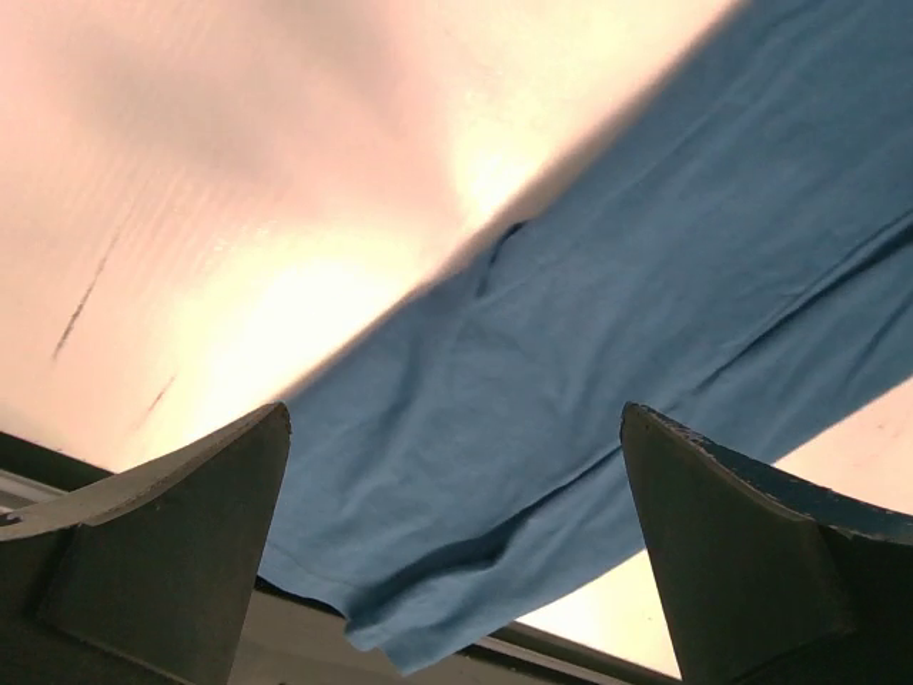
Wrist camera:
The fingertips would come level with the fabric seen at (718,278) after a forward move of 0.106 metres.
The horizontal offset in the image from the tool tip to the fabric is 0.124 metres right.
